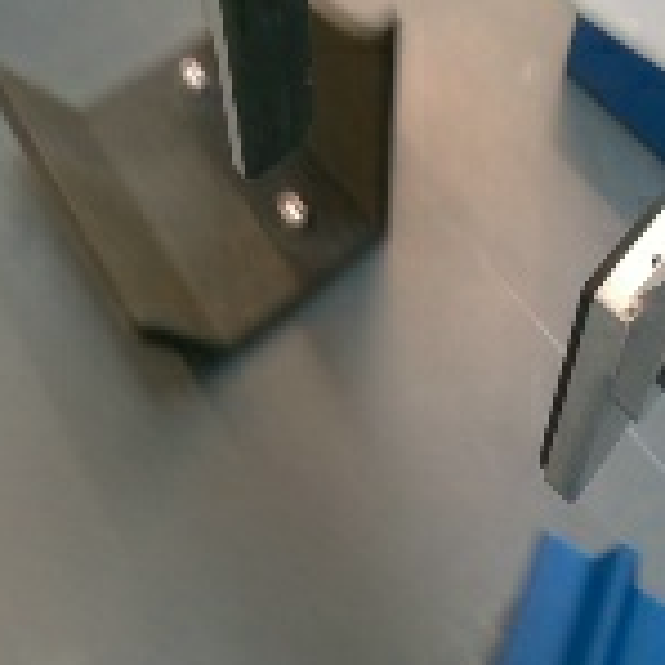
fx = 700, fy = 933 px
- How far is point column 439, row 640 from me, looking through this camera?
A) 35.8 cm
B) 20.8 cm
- B
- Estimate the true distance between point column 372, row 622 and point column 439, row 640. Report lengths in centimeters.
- 2.1 cm
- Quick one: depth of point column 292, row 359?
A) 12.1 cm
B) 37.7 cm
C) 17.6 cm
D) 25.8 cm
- D
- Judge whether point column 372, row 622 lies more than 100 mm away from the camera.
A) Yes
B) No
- A
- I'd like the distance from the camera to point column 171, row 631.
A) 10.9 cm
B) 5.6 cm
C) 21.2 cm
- C
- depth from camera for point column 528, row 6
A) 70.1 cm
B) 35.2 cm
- B
